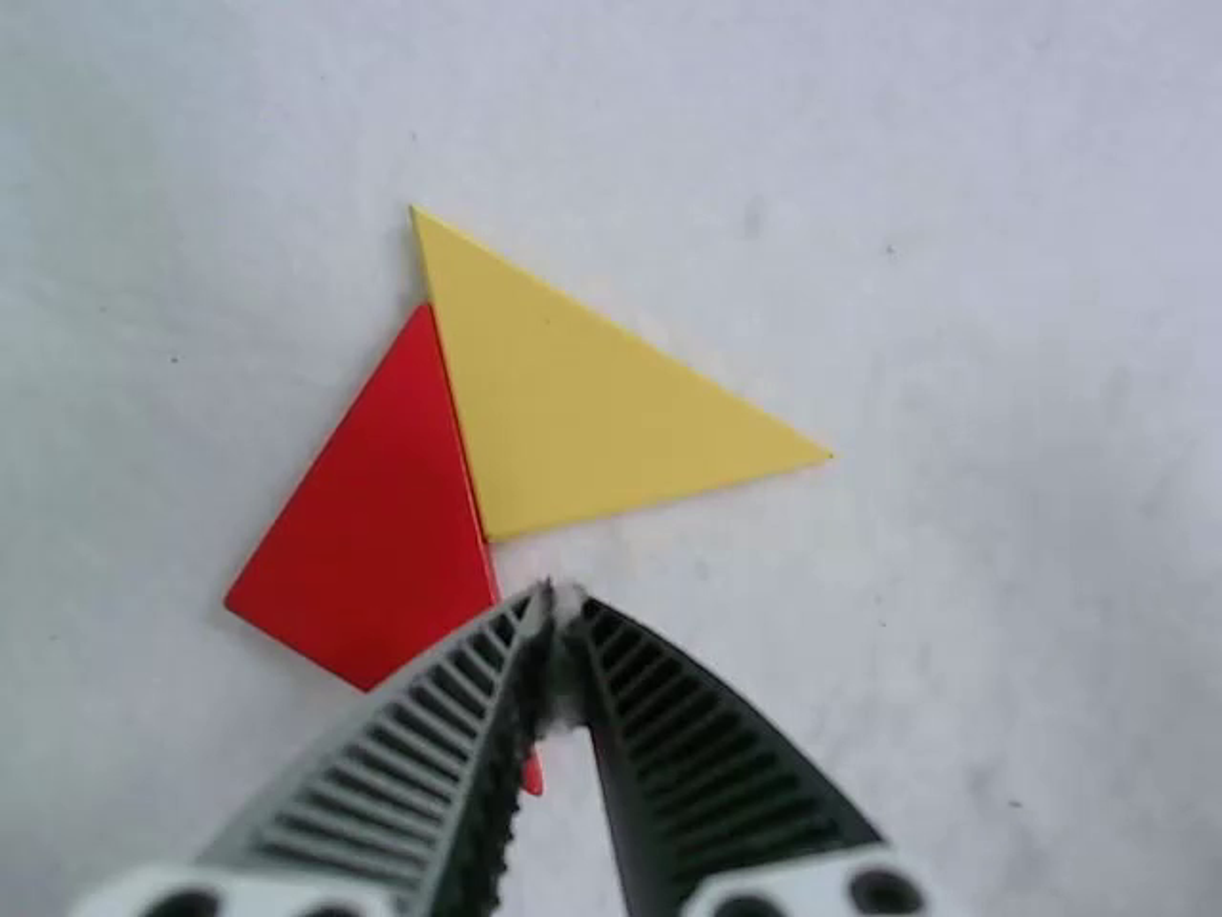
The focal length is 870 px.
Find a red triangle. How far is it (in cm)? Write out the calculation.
Pixel: (373, 545)
Edge pixels: (321, 452), (489, 564)
Size in pixels = √((489 - 321)² + (564 - 452)²) = 202 px
Physical size ≈ 3.7 cm
Depth = focal length · physical size / size in pixels = 870 · 3.7 / 202 = 15.9 cm
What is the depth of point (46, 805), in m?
0.158
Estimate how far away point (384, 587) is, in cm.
15.8
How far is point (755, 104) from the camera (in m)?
0.163
